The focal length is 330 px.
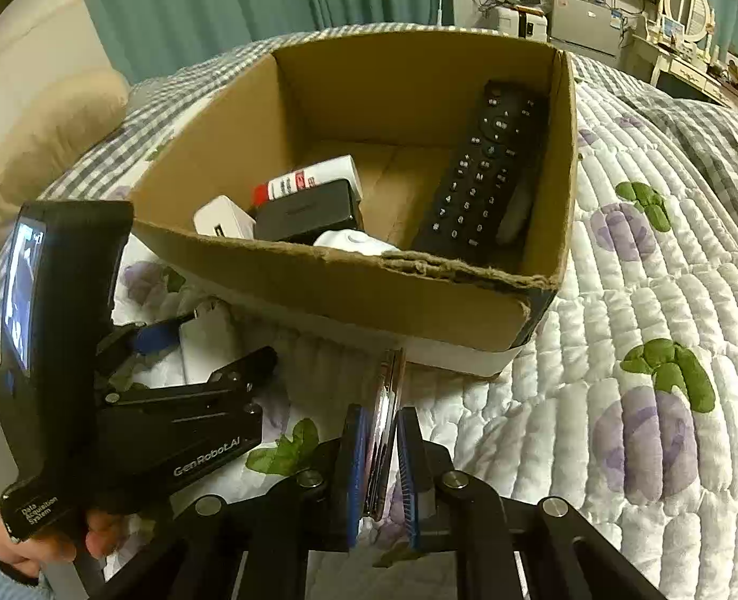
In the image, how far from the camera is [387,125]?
0.833 ft

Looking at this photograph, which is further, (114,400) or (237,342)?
(237,342)

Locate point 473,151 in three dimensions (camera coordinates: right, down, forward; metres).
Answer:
(0.062, -0.091, 0.179)

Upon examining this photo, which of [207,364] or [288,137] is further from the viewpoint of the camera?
[288,137]

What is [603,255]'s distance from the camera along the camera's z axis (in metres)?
0.17

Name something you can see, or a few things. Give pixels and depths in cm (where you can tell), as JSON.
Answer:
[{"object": "thin red rose-patterned case", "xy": [386, 426], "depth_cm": 10.8}, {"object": "tan pillow", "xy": [44, 148]}, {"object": "dresser", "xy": [690, 62]}, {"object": "black remote", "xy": [479, 177], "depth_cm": 17.5}, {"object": "cardboard box", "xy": [349, 287], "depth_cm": 10.5}, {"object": "white charger", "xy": [221, 222], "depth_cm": 18.7}]

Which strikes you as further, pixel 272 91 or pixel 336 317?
pixel 272 91

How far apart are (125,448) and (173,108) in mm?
427

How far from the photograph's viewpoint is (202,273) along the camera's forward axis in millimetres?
154

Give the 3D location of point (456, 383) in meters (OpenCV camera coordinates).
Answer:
(0.048, 0.046, 0.174)

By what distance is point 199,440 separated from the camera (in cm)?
10.6

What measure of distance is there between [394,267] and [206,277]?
0.380ft

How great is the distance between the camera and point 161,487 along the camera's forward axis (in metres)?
0.09

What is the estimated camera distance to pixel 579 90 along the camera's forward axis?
27.7 centimetres

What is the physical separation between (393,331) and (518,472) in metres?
0.08

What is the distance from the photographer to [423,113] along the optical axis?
0.750 ft

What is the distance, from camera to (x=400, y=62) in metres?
0.19

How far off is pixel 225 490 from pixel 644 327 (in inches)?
9.38
